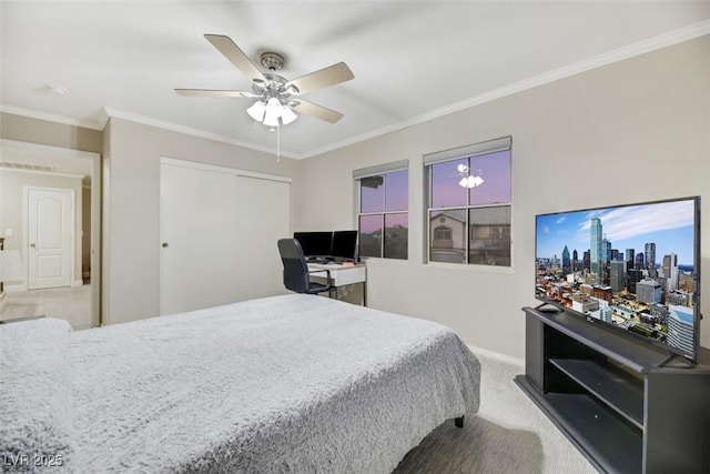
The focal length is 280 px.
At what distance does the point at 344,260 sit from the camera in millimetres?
3844

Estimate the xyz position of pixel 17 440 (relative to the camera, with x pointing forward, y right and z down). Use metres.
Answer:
(0.60, -0.72, 0.43)

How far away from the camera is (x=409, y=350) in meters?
1.31

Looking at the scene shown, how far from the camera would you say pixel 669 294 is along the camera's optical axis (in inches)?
51.4

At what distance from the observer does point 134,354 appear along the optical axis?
3.97 feet

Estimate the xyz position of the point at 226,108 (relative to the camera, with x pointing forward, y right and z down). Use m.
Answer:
(2.95, -1.35, -1.35)

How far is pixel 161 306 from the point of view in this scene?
324cm

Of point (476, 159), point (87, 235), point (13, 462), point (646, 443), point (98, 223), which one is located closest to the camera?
point (13, 462)

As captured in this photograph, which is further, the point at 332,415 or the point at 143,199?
the point at 143,199

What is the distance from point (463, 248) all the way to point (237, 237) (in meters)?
2.96

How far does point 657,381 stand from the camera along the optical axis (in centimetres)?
116

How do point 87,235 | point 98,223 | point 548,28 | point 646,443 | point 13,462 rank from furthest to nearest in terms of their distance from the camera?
point 87,235, point 98,223, point 548,28, point 646,443, point 13,462

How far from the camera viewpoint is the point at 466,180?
2.93 metres

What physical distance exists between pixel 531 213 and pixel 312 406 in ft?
7.72

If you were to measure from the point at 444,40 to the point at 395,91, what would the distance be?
2.37ft

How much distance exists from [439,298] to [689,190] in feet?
6.38

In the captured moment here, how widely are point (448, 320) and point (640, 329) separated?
5.29 feet

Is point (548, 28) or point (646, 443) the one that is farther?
point (548, 28)

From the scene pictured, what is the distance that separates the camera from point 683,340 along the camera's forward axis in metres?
1.23

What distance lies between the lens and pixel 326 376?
103cm

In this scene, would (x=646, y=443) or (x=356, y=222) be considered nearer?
(x=646, y=443)

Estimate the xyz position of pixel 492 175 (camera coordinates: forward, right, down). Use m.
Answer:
(2.79, 1.36, -0.61)

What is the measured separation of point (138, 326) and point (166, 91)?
217cm
